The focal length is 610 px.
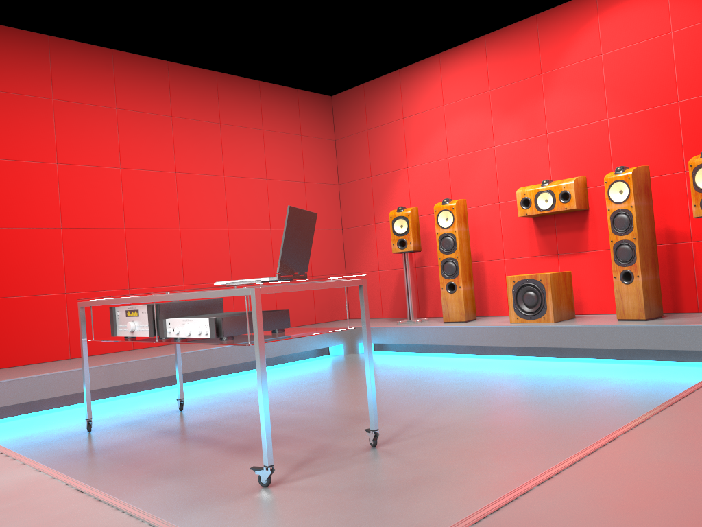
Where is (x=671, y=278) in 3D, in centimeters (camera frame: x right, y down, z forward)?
(231, 11, 439)

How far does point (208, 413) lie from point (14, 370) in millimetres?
1675

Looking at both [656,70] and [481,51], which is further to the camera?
[481,51]

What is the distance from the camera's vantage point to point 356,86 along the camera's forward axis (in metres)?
6.53

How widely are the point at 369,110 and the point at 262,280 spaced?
14.6ft

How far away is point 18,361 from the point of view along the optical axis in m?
4.38

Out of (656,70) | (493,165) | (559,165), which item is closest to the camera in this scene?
(656,70)

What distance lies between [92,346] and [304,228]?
9.85ft

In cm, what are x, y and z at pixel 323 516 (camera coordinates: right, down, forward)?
(-8, 73, 176)

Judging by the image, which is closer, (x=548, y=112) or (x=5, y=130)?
(x=5, y=130)

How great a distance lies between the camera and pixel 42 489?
1.40 m

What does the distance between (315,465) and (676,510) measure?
57.4 inches

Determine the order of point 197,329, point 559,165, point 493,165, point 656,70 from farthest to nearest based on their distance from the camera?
point 493,165 > point 559,165 > point 656,70 > point 197,329

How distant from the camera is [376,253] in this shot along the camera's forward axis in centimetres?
642

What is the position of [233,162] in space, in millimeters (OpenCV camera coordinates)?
(-1125, -961, 5819)

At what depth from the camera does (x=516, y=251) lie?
5.26 m

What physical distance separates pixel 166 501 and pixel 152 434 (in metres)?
1.05

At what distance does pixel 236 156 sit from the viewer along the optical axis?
5.84 meters

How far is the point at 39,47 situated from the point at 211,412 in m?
3.20

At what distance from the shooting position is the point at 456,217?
16.6ft

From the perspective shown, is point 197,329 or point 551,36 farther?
point 551,36

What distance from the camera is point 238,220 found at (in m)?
5.81

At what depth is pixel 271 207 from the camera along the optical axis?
20.0ft
